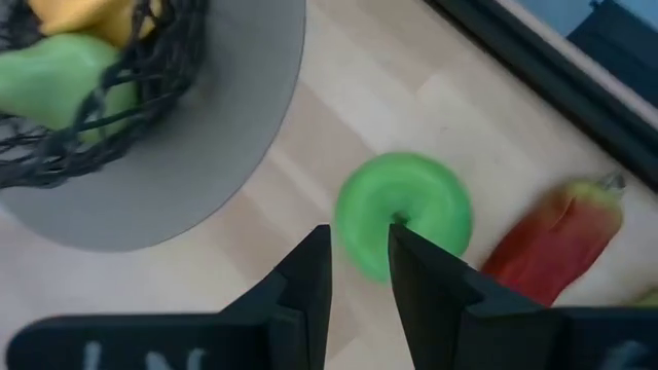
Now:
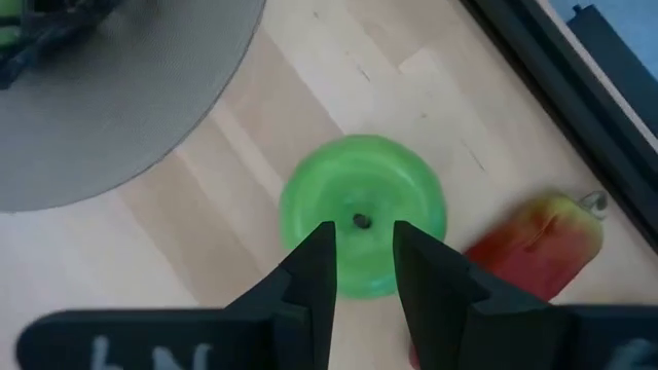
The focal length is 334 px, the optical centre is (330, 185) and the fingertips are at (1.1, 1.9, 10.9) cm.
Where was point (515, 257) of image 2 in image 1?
[541, 239]
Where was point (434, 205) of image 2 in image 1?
[459, 200]
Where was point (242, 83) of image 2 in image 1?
[290, 127]
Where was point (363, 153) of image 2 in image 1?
[394, 167]
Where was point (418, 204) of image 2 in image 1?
[444, 201]
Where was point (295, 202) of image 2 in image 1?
[346, 211]
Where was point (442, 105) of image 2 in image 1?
[458, 118]
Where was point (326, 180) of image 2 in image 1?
[368, 192]
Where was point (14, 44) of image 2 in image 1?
[127, 127]
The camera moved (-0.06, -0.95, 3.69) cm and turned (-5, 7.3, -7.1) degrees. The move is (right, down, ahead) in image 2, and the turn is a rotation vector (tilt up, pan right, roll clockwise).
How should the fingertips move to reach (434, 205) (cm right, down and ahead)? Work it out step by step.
Match in image 1: (459, 200)
Lens distortion: small
With the camera's turn undone = (459, 200) rotated by (5, -7.3, 7.1) degrees = (411, 183)
Parallax in x = 411 − 434 = -23 px
Pixels from centre = 411 − 330 = 81 px
Depth = (focal length × move right − pixels from centre × move ahead) / parallax = (334 × (-0.06) − 81 × 3.69) / (-23) = (-20.04 − 298.89) / (-23) = -318.93 / (-23) = 13.9 cm
Right of the camera = (x − centre x) × depth / focal length = (434 − 330) × 13.9 / 334 = 4.3 cm
Down from the camera = (y − centre y) × depth / focal length = (205 − 185) × 13.9 / 334 = 0.8 cm
From the fingertips = (right, down, depth) − fingertips = (4.3, 0.8, 13.9) − (1.1, 1.9, 10.9) = (3.2, -1.1, 3.0) cm
Would the fingertips close on that exact spot? no
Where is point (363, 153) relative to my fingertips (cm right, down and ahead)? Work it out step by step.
Match in image 1: (394, 167)
Lens distortion: small, but the parallax is too slight for a reliable depth
Estimated depth ≈ 13.9 cm
Right of the camera = (x − centre x) × depth / focal length = (363 − 330) × 13.9 / 334 = 1.4 cm
Down from the camera = (y − centre y) × depth / focal length = (153 − 185) × 13.9 / 334 = -1.3 cm
From the fingertips = (right, down, depth) − fingertips = (1.4, -1.3, 13.9) − (1.1, 1.9, 10.9) = (0.3, -3.2, 3.0) cm
Would the fingertips close on that exact spot? no
